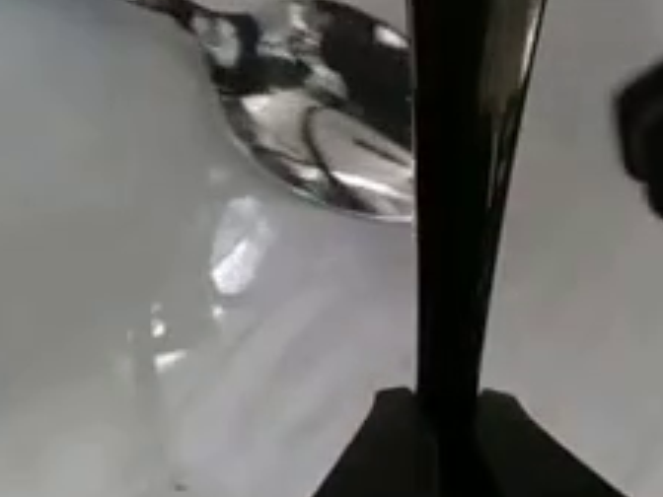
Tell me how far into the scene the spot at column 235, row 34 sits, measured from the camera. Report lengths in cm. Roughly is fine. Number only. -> 16
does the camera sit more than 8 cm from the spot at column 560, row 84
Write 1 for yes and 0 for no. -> 1
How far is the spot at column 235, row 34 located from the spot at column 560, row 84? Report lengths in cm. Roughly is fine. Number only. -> 7
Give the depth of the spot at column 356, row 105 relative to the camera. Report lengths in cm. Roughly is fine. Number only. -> 16
